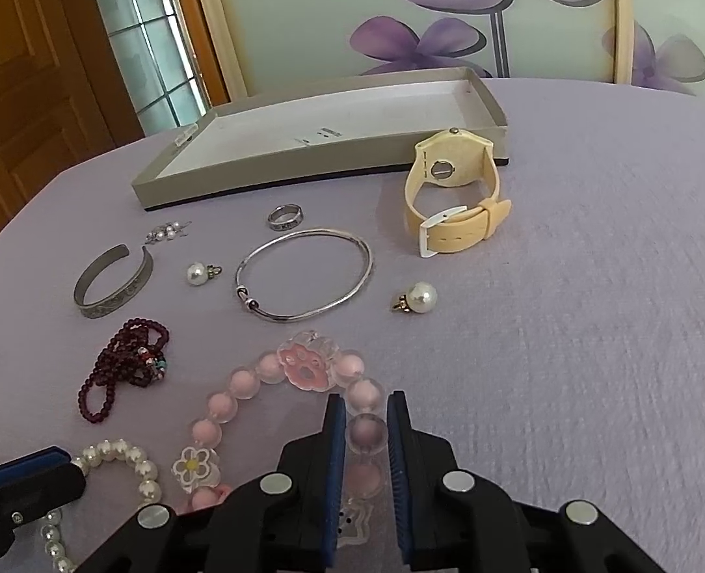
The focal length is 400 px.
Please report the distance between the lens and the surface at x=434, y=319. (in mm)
167 millimetres
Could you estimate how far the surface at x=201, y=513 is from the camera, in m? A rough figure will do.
0.07 metres
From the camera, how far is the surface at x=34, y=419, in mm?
164 millimetres
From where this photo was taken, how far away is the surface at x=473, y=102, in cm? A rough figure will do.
34 centimetres
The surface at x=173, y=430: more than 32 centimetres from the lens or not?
Nope
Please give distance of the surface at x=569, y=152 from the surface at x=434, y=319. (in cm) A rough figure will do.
19 centimetres
